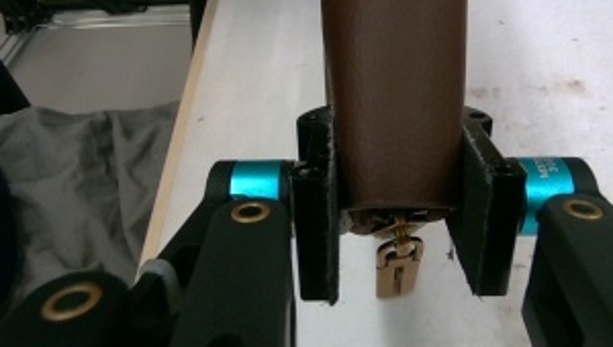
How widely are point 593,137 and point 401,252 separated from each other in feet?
0.511

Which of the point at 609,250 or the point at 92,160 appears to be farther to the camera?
the point at 92,160

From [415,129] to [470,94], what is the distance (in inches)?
5.98

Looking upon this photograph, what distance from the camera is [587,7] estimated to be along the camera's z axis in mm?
255

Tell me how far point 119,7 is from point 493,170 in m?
1.686

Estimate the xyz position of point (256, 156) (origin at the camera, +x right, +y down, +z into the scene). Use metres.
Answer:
(-0.024, -0.009, 0.226)

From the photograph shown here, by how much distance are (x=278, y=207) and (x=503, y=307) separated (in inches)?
4.88

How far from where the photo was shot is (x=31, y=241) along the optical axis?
31.1 centimetres

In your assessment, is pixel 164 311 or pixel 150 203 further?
pixel 150 203

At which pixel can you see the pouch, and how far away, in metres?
(397, 54), 0.091 metres

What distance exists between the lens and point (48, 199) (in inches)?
12.62

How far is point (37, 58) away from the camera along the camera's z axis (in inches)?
57.38

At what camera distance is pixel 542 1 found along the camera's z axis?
0.868ft

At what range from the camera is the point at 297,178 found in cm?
8.6

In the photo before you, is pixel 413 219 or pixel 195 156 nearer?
pixel 413 219

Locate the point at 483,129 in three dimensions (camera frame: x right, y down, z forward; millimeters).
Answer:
(41, -10, 100)

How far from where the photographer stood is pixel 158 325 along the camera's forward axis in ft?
0.212

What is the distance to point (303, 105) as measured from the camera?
24.2cm
